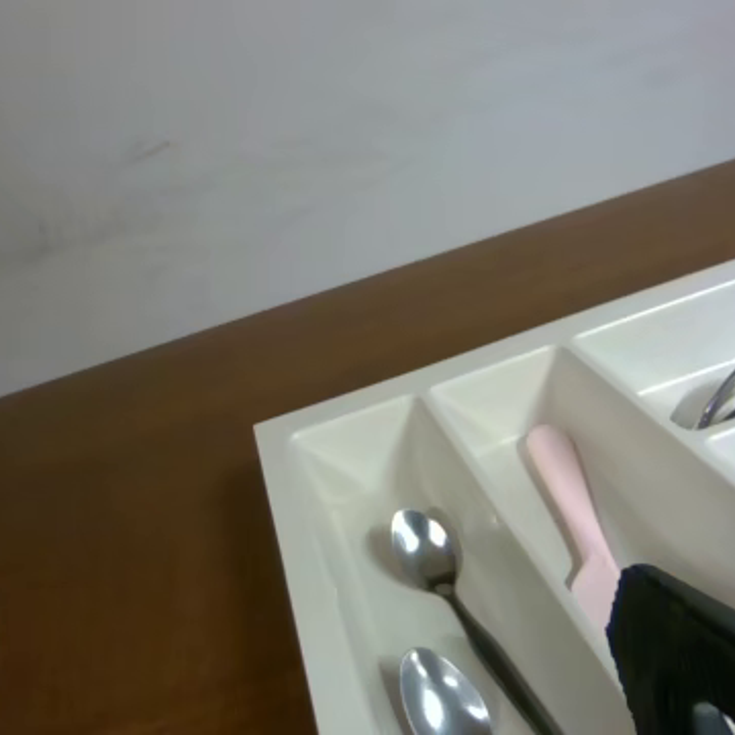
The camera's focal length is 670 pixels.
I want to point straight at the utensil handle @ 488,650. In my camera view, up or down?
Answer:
Down
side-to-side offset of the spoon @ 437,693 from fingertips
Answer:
Right: 5.0 centimeters
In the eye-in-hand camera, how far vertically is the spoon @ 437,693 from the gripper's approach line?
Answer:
Down: 13.8 centimeters
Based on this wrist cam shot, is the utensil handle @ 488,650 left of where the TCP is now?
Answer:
No
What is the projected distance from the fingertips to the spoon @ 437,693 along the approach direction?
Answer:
Roughly 9.3 centimeters
